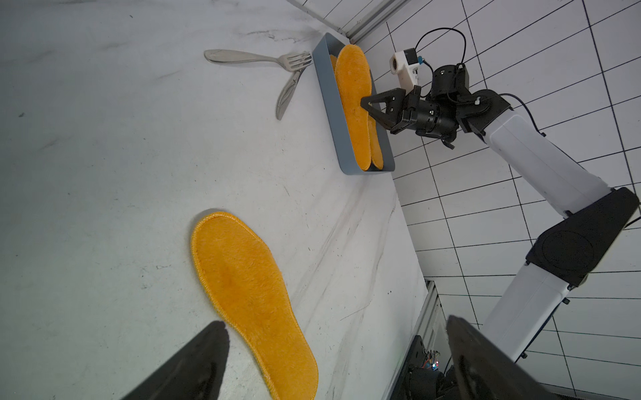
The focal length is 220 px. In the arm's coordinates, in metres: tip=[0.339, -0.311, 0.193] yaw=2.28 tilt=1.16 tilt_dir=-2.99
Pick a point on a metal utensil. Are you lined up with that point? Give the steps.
Metal utensil: pixel (292, 61)
Going straight down, the gripper lands at: (178, 317)
Gap right in the image ~ 0.079 m
Gap up in the image ~ 0.378 m
Image right, in the arm's axes = (cos(yaw), sin(yaw)) = (cos(2.28), sin(2.28)) = (-0.651, 0.759)
Image up, in the arm's axes = (-sin(yaw), cos(yaw)) = (-0.759, -0.651)
Move = gap right * image right + gap up * image up = 0.079 * (-0.651, 0.759) + 0.378 * (-0.759, -0.651) = (-0.338, -0.186) m
Target = tip + move = (0.339, -0.311) + (-0.338, -0.186) = (0.001, -0.497) m
Distance to move = sqrt((-0.338)**2 + (-0.186)**2) = 0.386 m
Lined up (within 0.02 m)? 0.386 >= 0.02, so no
